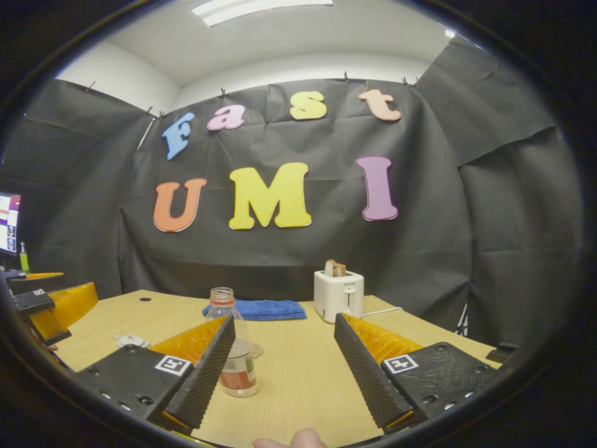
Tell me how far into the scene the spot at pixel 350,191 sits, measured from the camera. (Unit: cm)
79.4
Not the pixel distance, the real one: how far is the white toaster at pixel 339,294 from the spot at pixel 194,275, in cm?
65.9
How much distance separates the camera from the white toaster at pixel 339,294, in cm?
52.7
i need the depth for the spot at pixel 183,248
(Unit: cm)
83.0
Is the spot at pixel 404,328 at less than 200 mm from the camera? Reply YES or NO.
NO.
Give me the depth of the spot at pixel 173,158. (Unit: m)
0.987
